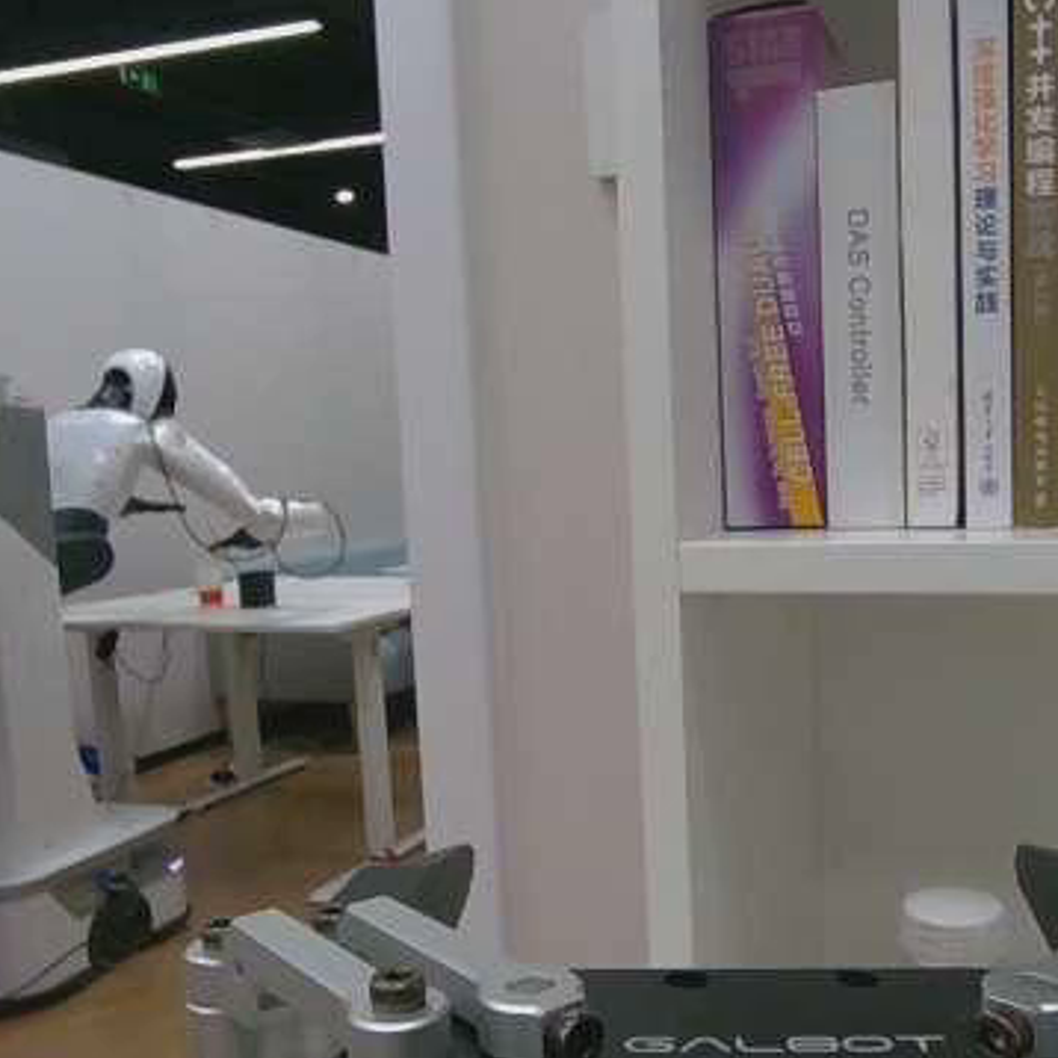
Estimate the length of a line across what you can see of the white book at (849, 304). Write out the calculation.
True size ~ 3.0 cm
Edge pixels: (821, 305), (898, 303)
Apparent size = sqrt((898 - 821)**2 + (305 - 303)**2) = 77 px
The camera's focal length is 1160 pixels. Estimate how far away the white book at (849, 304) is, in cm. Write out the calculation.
Depth = focal length * true size / apparent size = 1160 * 3.0 / 77 = 45.2 cm
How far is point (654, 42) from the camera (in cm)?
40.2
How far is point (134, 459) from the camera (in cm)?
273.3
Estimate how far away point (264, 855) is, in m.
3.36
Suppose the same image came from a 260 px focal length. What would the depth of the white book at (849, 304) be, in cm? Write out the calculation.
Depth = focal length * true size / apparent size = 260 * 3.0 / 77 = 10.1 cm
